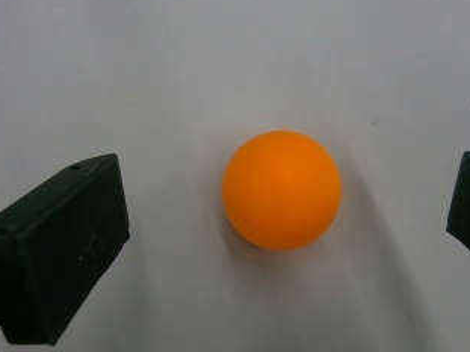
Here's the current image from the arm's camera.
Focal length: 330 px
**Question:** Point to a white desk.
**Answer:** (262,58)

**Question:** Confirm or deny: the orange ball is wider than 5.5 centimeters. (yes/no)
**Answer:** no

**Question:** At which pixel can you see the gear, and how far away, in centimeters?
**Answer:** can't see any gear

